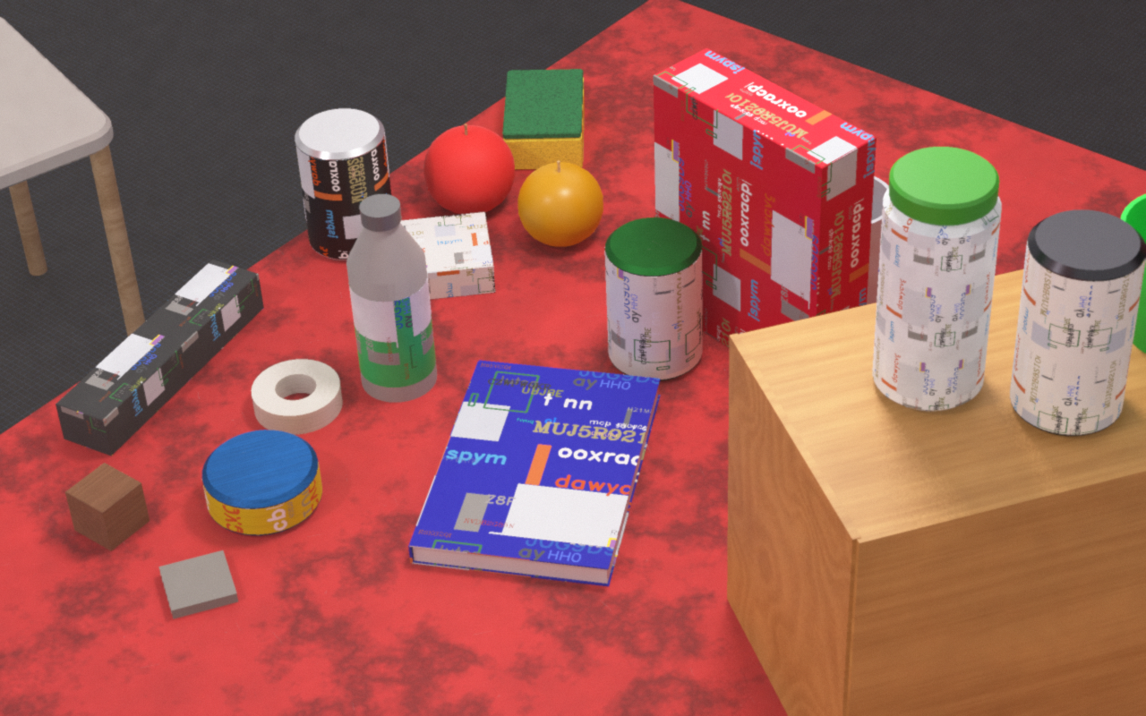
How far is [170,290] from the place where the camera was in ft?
11.172

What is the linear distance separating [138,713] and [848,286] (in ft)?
1.975

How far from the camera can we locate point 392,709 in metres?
1.450

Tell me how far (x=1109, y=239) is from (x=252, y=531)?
0.664 meters

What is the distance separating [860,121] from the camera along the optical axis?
1.980 metres

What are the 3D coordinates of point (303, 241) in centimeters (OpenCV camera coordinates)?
(-23.1, -10.0, 186.8)

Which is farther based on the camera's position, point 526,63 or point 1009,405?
point 526,63

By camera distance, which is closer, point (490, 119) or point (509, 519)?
point (509, 519)

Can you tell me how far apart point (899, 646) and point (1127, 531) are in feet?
0.494

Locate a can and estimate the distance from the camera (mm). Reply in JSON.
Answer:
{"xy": [1076, 321], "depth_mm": 1227}

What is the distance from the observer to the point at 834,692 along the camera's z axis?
1320mm

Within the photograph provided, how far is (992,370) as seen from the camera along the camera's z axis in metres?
1.335

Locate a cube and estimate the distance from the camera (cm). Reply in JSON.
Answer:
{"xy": [107, 507], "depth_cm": 155.8}

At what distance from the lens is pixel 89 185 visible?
364.1 cm

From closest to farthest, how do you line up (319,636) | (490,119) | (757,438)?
(757,438)
(319,636)
(490,119)

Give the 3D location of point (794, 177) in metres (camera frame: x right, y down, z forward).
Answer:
(0.159, -0.130, 1.570)

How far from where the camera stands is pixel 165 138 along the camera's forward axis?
3.745 metres

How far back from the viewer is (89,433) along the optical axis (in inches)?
65.16

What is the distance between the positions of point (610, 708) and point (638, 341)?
1.112 ft
